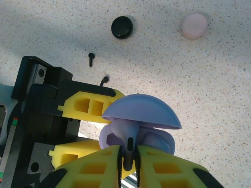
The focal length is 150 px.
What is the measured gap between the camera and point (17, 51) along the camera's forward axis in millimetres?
428

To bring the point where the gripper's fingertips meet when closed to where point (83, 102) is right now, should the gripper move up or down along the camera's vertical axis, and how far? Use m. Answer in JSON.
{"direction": "up", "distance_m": 0.030}

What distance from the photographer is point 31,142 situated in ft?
0.37

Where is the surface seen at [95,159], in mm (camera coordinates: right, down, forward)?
(-14, 29, 70)

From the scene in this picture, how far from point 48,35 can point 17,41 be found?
4.16 inches

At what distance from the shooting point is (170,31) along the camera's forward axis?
0.33 metres

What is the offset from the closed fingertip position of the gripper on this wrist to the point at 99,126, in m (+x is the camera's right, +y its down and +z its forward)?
(-0.067, 0.041, 0.278)

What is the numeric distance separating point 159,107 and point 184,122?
26.3cm

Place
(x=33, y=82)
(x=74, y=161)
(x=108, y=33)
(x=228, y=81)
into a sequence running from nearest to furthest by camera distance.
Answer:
(x=74, y=161)
(x=33, y=82)
(x=228, y=81)
(x=108, y=33)

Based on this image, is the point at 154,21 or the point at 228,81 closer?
the point at 228,81

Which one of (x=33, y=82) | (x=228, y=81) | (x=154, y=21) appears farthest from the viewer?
(x=154, y=21)

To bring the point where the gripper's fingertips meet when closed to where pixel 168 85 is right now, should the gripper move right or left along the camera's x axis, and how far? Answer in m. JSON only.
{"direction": "right", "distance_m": 0.090}

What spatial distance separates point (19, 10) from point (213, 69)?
20.51 inches

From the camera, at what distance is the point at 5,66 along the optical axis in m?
0.44

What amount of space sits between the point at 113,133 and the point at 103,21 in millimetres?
333

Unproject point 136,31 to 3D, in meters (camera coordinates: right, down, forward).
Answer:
(0.022, -0.144, 0.344)

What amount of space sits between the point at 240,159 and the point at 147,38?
310 mm

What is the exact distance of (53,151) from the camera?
110 millimetres

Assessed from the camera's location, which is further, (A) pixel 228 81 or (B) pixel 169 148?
(A) pixel 228 81

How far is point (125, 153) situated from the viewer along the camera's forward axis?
8.9 cm

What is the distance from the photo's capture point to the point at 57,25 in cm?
39.4

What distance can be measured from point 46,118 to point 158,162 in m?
0.10

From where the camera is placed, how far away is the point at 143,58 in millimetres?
341

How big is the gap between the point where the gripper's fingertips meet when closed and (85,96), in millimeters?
48

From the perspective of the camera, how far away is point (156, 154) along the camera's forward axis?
75 mm

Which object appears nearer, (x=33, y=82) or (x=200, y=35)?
(x=33, y=82)

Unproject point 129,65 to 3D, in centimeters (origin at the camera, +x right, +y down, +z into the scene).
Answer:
(0.9, -6.8, 34.9)
